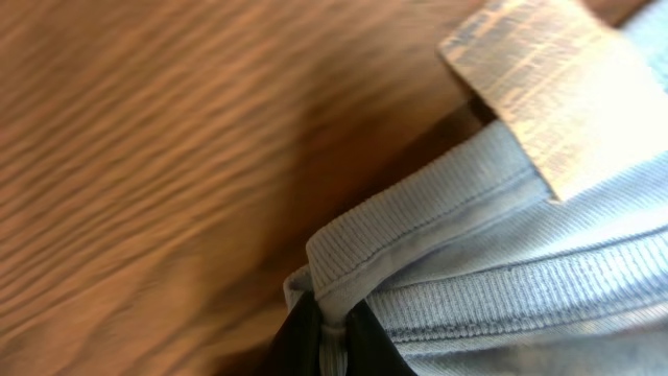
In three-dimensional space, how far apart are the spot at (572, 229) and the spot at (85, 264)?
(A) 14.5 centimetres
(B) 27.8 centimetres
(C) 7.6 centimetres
(A) 14.5 centimetres
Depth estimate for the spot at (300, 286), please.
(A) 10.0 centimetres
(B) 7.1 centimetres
(A) 10.0 centimetres
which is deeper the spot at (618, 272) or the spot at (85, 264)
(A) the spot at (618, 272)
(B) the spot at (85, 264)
(B) the spot at (85, 264)
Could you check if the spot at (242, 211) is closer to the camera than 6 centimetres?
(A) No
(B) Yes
(A) No
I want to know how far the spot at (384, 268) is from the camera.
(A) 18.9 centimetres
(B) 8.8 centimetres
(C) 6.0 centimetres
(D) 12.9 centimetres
(B) 8.8 centimetres
